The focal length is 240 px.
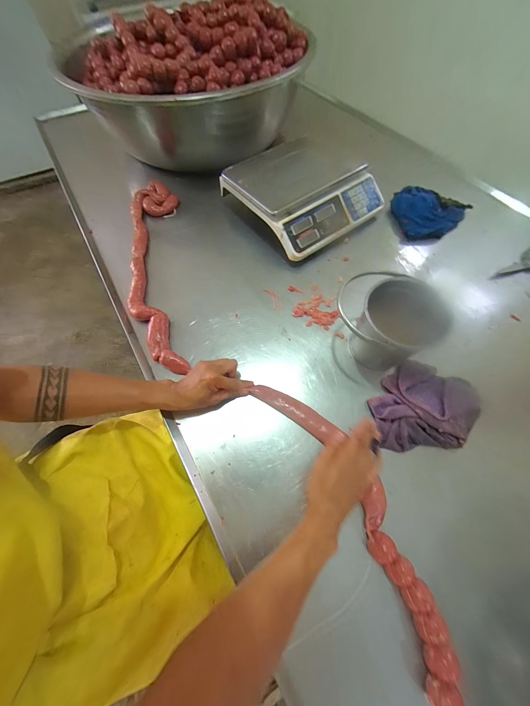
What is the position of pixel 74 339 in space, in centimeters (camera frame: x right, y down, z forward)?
(-111.4, -8.1, 140.4)

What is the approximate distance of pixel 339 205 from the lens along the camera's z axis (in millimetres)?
605

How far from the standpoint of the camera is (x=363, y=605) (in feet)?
1.659

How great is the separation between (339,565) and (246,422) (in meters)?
0.446

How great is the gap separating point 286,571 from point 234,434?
21.1 centimetres

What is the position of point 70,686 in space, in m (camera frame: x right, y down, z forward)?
(-0.221, 0.379, 0.273)

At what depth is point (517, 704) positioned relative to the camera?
1.091 ft

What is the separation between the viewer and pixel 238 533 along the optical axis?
380 mm

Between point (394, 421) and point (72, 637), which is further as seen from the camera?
point (394, 421)

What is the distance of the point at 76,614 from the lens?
0.955ft

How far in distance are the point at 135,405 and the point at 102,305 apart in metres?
1.523

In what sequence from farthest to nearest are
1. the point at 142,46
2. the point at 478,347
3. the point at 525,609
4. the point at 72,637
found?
the point at 142,46
the point at 478,347
the point at 525,609
the point at 72,637

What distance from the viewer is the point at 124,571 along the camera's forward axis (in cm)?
33.4

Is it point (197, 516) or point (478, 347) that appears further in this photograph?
point (478, 347)

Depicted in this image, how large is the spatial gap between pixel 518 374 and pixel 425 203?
17.94 inches

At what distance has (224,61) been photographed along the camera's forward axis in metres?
0.585

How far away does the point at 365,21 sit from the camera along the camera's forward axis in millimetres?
508

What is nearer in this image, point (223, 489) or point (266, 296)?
point (223, 489)

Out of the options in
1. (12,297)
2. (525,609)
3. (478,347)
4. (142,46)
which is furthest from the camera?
(12,297)

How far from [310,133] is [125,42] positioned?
0.565 metres

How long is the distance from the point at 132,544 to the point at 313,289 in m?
0.586

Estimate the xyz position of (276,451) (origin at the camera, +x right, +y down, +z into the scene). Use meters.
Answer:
(0.020, 0.175, 0.427)

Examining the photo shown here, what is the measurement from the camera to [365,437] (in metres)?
0.396
